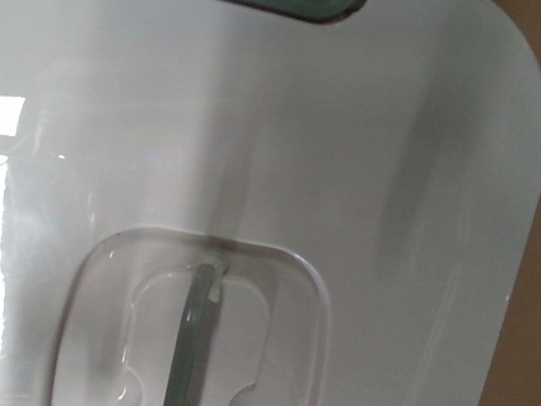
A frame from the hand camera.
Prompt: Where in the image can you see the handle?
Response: [189, 368]

